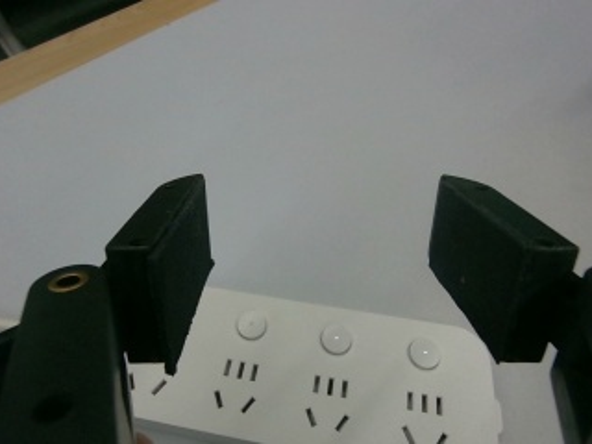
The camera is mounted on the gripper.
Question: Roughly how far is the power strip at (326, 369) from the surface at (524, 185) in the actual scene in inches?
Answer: 8.0

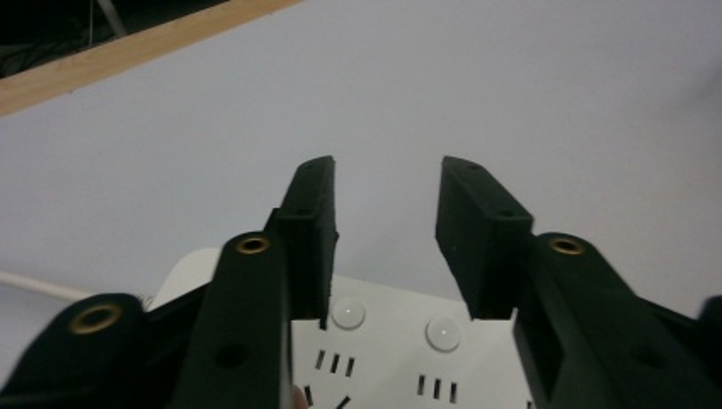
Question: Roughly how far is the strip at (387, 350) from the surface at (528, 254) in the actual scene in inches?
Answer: 3.8

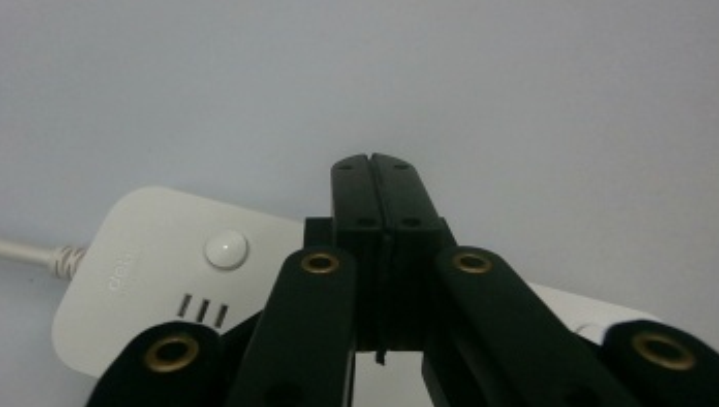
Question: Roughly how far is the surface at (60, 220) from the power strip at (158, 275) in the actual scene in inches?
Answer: 3.0

